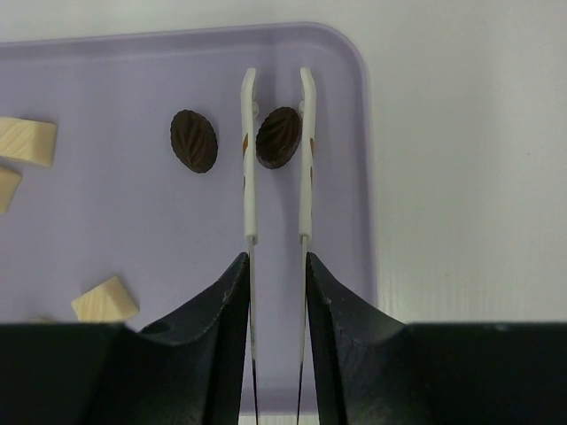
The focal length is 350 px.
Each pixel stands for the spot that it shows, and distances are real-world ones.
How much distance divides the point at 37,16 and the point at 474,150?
28.3 centimetres

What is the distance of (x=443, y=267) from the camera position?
0.202 m

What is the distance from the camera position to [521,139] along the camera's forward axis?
201mm

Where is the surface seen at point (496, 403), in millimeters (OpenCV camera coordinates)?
(19, 17, 30)

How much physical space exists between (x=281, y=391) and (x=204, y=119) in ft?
0.546

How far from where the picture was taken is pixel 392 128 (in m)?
0.204

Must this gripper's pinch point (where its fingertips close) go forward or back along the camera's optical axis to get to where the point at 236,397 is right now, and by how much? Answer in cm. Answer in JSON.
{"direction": "back", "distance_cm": 4.9}

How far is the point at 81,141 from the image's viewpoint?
0.696 feet

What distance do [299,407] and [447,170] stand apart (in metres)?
0.165

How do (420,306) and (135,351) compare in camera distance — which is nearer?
(135,351)

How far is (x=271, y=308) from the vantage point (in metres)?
0.205

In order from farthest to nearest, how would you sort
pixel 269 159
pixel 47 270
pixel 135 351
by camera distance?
pixel 47 270
pixel 269 159
pixel 135 351

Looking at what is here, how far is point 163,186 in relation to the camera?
209mm

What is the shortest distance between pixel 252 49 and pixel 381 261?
0.487 feet

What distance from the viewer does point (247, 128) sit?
0.202 m

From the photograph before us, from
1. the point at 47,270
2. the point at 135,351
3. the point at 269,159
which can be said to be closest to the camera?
the point at 135,351

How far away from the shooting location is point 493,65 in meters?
0.203

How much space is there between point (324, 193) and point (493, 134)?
0.346 feet

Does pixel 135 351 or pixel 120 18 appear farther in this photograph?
pixel 120 18

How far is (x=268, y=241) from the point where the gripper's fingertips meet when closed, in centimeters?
5.7

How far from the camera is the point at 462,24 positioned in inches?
8.04

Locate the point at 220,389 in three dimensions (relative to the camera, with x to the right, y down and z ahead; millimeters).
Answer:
(-13, 38, 74)

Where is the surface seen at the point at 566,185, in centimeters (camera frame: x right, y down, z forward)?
(16.6, -1.6, 19.9)

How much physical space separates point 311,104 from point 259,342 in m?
0.143

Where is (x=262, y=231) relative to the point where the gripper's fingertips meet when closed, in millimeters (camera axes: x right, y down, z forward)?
(-9, -10, 57)

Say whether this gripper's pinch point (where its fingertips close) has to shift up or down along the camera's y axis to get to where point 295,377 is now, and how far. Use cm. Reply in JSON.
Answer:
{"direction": "down", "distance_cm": 7.6}
